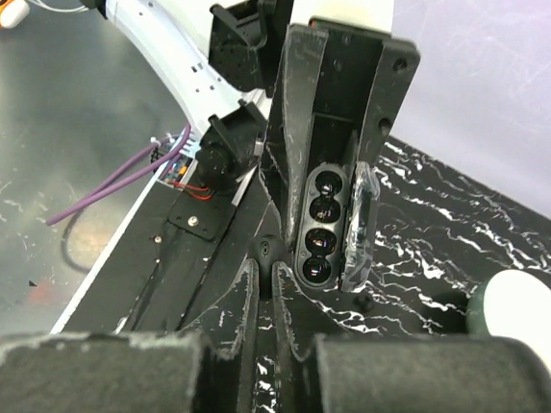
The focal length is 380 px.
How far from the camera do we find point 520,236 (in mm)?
713

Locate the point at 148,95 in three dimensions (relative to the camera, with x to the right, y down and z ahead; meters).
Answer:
(-0.204, -0.179, 0.608)

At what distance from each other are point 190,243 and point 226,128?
172 mm

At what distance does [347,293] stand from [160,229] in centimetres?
28.6

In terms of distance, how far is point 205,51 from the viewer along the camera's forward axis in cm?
37.0

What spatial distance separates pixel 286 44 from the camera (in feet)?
0.673

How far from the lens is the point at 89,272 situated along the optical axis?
1.529ft

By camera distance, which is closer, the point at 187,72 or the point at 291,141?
the point at 291,141

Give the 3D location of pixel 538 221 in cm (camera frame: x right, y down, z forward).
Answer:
(52.1, 3.0, 74.6)

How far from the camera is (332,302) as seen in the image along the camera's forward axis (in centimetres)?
54.4

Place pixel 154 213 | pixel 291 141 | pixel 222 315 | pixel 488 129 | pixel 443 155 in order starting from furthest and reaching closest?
pixel 443 155, pixel 488 129, pixel 154 213, pixel 291 141, pixel 222 315

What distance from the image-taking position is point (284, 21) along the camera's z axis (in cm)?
30.3

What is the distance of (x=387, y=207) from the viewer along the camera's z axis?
0.650 metres

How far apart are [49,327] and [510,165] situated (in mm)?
819

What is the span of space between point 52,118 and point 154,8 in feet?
0.774

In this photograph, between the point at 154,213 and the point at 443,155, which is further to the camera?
the point at 443,155

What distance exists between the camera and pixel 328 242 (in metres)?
0.198

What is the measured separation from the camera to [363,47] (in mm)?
214

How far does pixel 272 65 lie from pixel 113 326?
0.348 metres

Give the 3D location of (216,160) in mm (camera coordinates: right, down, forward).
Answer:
(-72, -56, 462)

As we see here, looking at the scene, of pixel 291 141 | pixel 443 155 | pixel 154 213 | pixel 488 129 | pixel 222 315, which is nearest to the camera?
pixel 222 315

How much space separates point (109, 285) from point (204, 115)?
9.50 inches

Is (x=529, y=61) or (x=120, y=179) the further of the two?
(x=529, y=61)
